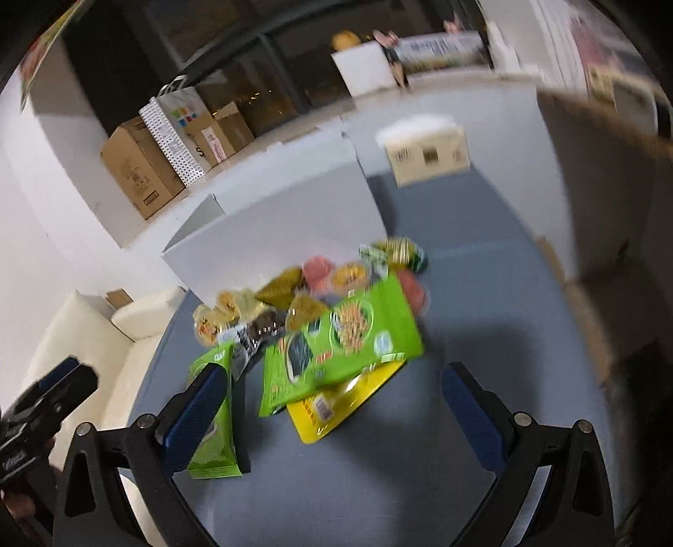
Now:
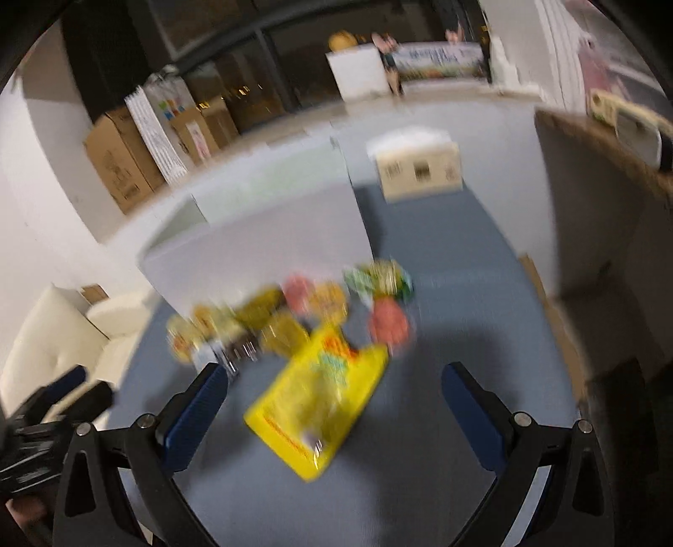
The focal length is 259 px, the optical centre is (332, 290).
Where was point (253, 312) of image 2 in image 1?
[274, 292]
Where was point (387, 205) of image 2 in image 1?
[399, 188]
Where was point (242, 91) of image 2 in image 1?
[252, 96]
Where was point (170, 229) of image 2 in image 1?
[192, 225]
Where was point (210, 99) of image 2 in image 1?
[223, 105]
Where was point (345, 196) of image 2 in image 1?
[354, 176]
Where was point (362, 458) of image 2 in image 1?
[381, 425]
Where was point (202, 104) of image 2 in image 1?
[215, 111]
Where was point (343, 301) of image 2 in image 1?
[360, 277]
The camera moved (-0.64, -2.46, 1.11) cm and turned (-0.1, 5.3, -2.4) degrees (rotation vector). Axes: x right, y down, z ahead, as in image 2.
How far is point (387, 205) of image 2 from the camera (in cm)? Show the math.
Match in image 1: (399, 188)
Lens distortion: too large to triangulate
Depth: about 38.5 cm
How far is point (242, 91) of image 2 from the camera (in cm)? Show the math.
Match in image 1: (252, 96)
Lens distortion: too large to triangulate
Depth: about 77.6 cm
